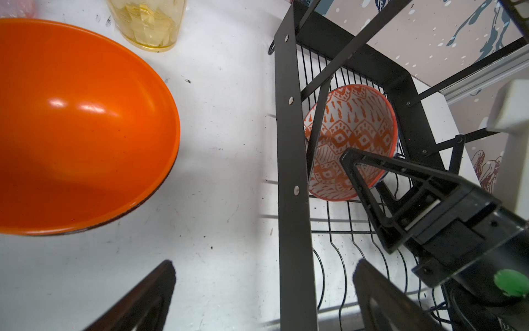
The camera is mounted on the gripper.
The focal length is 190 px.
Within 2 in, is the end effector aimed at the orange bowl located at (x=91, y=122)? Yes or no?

no

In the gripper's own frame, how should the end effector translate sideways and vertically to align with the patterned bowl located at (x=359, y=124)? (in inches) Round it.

It's 4 in right and 1 in up.

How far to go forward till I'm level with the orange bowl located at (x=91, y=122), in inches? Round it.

3 in from the fingertips.

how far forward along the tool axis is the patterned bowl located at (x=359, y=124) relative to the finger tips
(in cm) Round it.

15 cm.

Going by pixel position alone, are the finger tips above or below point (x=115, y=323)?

In the frame, the finger tips are above point (x=115, y=323).

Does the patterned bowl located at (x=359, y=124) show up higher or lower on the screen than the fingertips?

In the image, the patterned bowl located at (x=359, y=124) appears higher than the fingertips.

